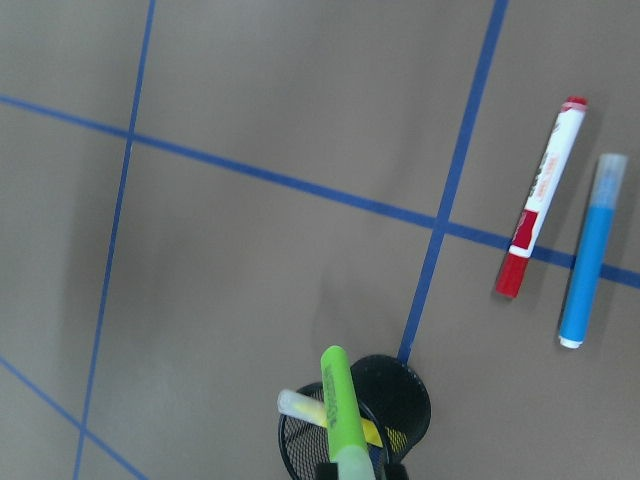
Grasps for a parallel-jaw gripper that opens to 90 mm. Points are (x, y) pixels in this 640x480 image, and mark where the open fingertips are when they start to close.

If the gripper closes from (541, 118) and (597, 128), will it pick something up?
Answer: No

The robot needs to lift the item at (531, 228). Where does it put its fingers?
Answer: [[514, 192], [567, 207]]

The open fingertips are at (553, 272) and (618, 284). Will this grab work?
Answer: Yes

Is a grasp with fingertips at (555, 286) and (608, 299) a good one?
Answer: Yes

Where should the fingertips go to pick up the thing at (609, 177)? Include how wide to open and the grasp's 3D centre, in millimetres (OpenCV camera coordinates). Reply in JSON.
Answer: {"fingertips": [[561, 246], [622, 258]], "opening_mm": 38, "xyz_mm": [187, 10, 318]}

